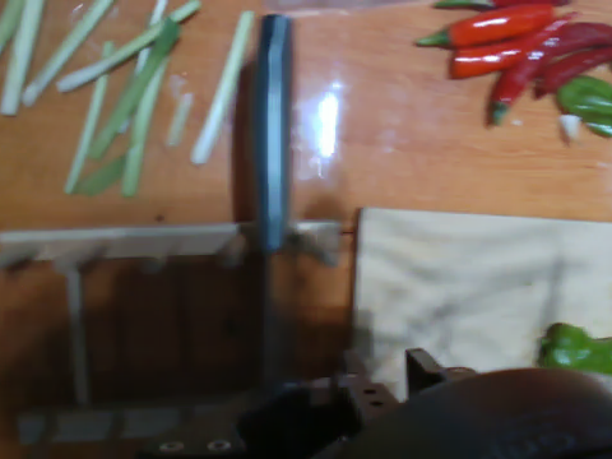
Q: Work out how much farther the wooden rack at pixel x=124, y=240 lies from the camera than the dark knife at pixel x=273, y=128 does.
A: Approx. 3.3 in.
Q: How far off is point x=448, y=306 from whoever took this picture?
A: Approx. 15.2 in.
Q: Point x=537, y=297 — depth?
A: Approx. 15.4 in.
Q: Please tell me the depth of point x=383, y=105 as seen from the camera.
A: Approx. 15.3 in.
